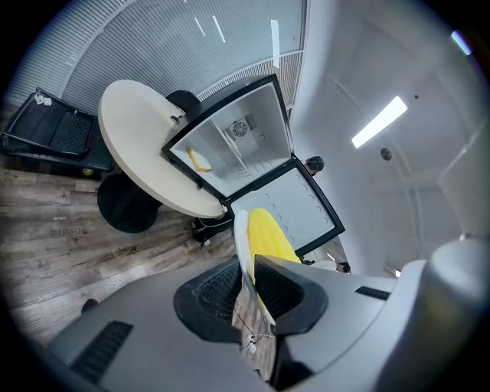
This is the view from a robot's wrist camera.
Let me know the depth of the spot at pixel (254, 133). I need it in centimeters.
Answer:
61.3 cm, roughly.
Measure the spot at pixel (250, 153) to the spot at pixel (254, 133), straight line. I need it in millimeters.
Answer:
roughly 126 mm
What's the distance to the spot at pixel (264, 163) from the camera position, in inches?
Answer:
About 24.3 in from the camera.
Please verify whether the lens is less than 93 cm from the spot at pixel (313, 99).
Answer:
no
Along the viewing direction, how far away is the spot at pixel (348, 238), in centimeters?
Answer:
Its depth is about 236.6 cm.
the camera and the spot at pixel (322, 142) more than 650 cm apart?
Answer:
no
